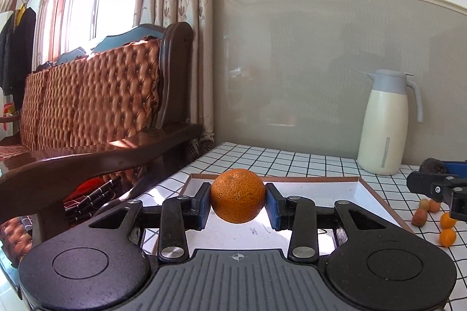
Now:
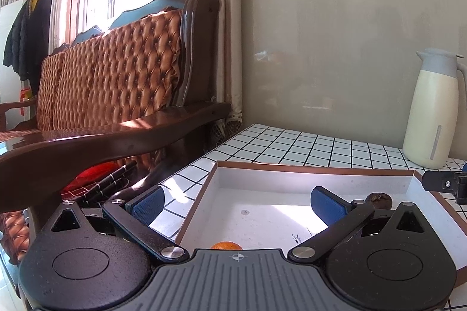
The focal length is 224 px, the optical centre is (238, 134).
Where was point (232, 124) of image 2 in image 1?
[204, 142]
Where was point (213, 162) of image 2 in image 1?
[188, 175]
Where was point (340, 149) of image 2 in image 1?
[298, 162]
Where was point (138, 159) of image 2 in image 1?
[123, 174]
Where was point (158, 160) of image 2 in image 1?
[140, 175]
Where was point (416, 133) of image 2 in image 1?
[367, 145]
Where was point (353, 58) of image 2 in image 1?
[311, 82]
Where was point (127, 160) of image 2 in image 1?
[112, 176]
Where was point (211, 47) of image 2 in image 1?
[185, 74]
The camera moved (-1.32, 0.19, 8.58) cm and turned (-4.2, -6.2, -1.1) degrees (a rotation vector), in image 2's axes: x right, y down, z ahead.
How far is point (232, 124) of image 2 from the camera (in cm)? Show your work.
In image 1: (204, 142)
Lens distortion: small
Without the rotation = (204, 142) rotated by (4.2, 6.2, 1.1) degrees = (229, 125)
Parallax in x = 229 − 232 = -3 px, too small to triangulate
Depth ≈ 69.5 cm
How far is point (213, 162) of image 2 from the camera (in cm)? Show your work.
In image 1: (188, 175)
Lens distortion: small
Without the rotation = (188, 175) rotated by (4.2, 6.2, 1.1) degrees = (213, 157)
Parallax in y = 157 − 162 = -5 px, too small to triangulate
Depth ≈ 41.9 cm
